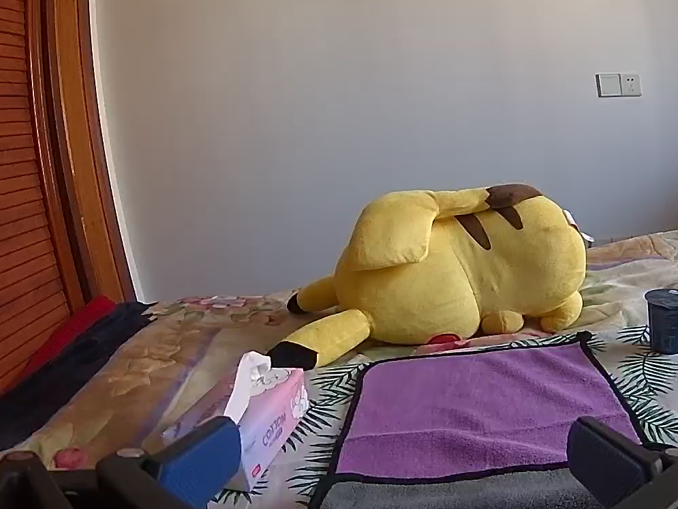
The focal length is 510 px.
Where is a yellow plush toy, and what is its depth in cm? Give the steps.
Position in the image: (427, 266)
Endpoints: (411, 191), (433, 339)
Apparent span = √((433 - 411)² + (339 - 191)²) = 150 px
Real span ≈ 22.4 cm
Distance = focal length × real span / apparent span = 510 × 22.4 / 150 = 76.2 cm
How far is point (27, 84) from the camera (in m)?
0.674
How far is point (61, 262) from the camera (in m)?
0.787
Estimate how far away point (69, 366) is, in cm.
66.9
